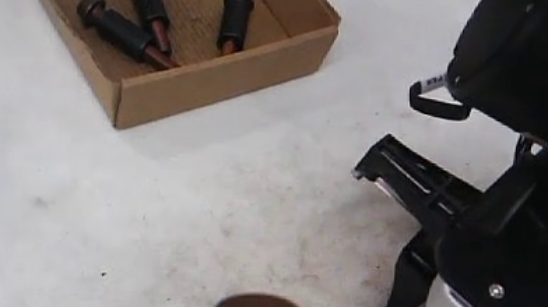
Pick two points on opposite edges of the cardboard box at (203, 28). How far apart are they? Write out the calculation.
Real span ~ 17.2 cm
Opposite edges: (58, 28), (337, 28)
Apparent span = 337 - 58 = 279 px
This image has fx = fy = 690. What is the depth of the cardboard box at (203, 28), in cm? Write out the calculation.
Distance = focal length * real span / apparent span = 690 * 17.2 / 279 = 42.5 cm
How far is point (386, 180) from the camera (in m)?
0.321
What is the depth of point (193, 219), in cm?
38.7
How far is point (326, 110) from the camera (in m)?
0.454
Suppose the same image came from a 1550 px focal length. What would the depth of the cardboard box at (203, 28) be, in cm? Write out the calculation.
Distance = focal length * real span / apparent span = 1550 * 17.2 / 279 = 95.6 cm
